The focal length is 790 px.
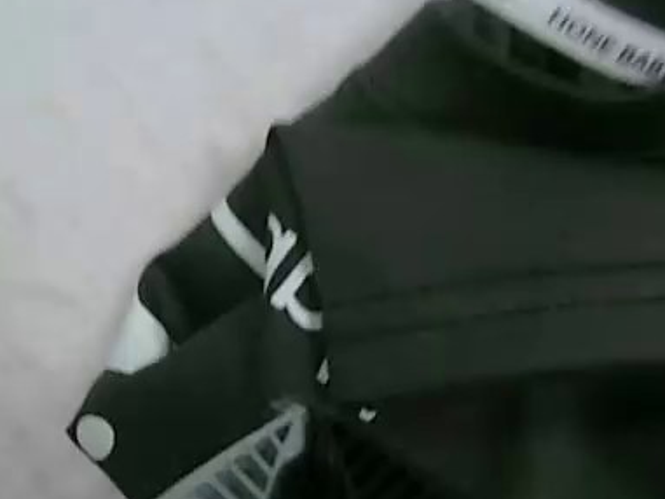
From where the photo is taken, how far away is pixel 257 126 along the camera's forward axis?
7.37 inches

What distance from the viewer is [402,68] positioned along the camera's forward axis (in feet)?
0.52

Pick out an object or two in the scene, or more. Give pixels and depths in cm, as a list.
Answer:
- black shirt (589, 306): 14.0 cm

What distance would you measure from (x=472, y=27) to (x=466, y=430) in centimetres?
8.0

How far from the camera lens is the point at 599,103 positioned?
0.14 meters

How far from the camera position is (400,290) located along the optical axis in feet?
0.48

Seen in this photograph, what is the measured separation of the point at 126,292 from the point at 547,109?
0.353ft

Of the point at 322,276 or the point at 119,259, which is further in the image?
the point at 119,259

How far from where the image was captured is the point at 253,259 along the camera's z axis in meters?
0.17

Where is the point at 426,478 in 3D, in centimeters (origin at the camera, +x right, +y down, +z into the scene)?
(1.3, 3.2, 10.8)

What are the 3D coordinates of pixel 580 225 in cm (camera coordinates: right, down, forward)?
(4.6, -0.4, 14.4)

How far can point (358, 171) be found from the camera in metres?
0.15

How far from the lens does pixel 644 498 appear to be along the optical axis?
0.16 metres

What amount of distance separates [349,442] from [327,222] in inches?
1.88

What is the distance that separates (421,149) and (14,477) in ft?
0.44

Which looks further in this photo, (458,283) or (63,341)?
(63,341)

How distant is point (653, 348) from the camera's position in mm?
137
